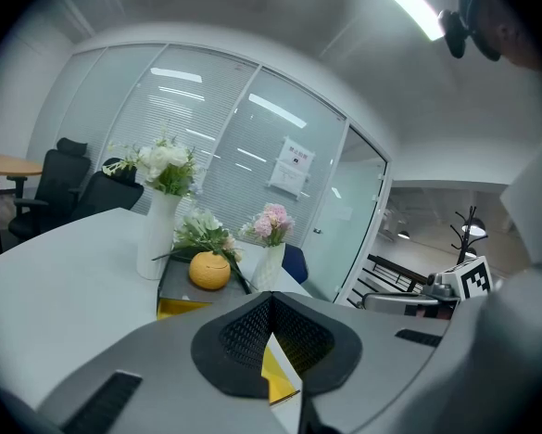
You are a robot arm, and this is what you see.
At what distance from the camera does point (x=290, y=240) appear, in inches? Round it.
I'd say 54 in.

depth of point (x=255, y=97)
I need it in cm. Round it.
It's about 109 cm away.

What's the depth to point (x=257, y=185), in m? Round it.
Point (x=257, y=185) sits about 1.21 m away.

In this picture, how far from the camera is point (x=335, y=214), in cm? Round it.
Its depth is about 180 cm.

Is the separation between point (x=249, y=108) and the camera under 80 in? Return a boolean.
true

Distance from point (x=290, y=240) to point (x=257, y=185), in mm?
About 627 mm apart.

